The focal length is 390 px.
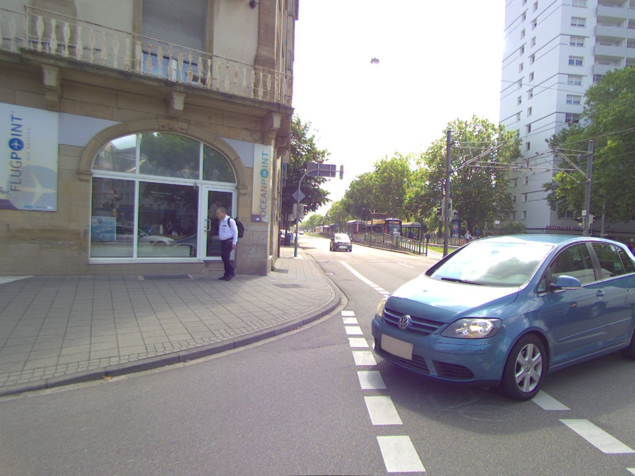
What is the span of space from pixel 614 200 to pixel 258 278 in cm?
4435

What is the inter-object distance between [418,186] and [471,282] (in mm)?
66846

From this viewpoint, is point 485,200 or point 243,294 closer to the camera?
point 243,294

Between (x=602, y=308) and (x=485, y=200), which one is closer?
(x=602, y=308)

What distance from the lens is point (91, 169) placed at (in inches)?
387

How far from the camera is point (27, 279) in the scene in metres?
8.46

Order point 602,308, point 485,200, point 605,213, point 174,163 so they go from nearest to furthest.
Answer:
point 602,308 → point 174,163 → point 605,213 → point 485,200

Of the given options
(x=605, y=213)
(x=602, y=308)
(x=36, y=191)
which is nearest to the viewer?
(x=602, y=308)

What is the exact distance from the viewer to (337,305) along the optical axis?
27.1 ft

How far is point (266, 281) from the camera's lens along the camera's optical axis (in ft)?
34.2

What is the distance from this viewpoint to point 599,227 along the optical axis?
47.5m

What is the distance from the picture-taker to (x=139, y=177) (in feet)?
34.0

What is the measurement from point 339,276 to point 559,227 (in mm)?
54535

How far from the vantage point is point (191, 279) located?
9.75 metres

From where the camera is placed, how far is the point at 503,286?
13.3 feet

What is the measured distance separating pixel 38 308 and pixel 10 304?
56 cm

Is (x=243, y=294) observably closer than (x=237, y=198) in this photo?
Yes

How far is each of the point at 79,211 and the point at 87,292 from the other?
111 inches

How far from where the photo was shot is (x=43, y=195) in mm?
9212

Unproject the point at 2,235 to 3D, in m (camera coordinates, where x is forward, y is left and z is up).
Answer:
(8.90, 6.93, 0.06)

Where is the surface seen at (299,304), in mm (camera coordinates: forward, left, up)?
(7639, 339, -1252)

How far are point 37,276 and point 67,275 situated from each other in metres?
0.54

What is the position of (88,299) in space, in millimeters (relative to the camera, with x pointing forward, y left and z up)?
(7196, 4123, -1062)
